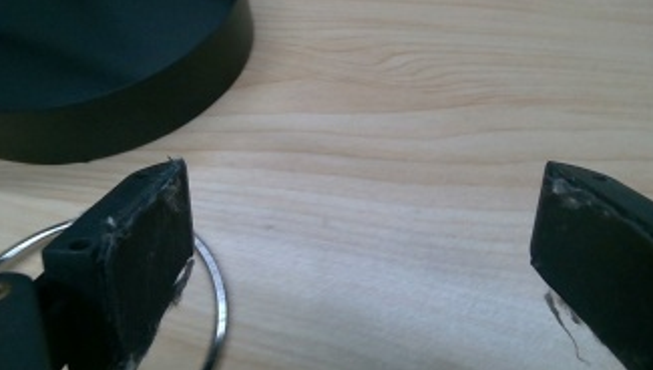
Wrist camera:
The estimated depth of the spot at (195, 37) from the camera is 0.23 meters.
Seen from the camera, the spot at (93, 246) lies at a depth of 0.06 meters.
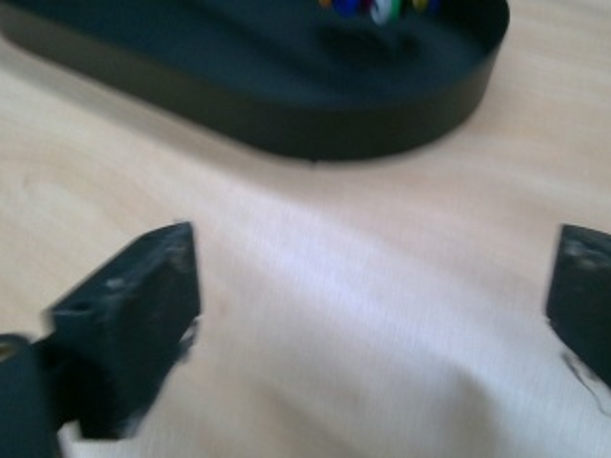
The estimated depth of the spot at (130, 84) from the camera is 0.19 meters.
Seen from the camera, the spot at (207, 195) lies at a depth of 0.16 meters.
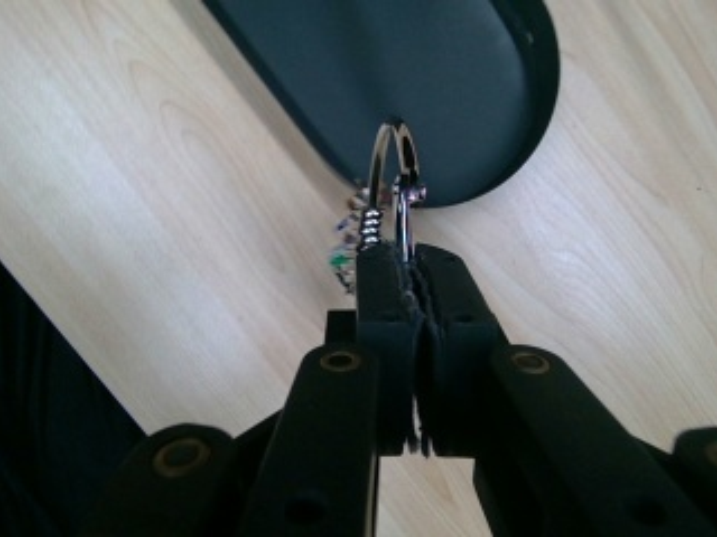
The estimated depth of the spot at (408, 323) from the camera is 0.08 meters.
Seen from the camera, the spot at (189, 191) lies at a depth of 0.31 meters.
